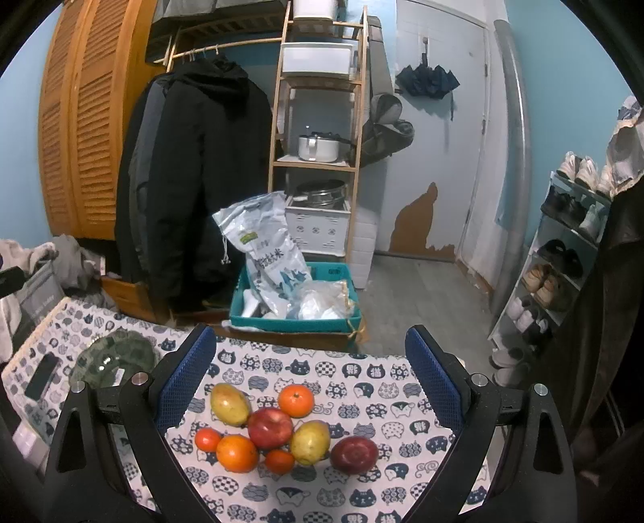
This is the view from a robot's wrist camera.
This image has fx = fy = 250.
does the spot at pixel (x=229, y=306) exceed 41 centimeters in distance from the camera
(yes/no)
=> Yes.
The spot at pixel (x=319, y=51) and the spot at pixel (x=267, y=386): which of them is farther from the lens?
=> The spot at pixel (x=319, y=51).
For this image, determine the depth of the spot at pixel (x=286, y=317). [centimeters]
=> 67.4 centimeters.
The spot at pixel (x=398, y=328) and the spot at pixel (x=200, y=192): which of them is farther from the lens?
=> The spot at pixel (x=398, y=328).
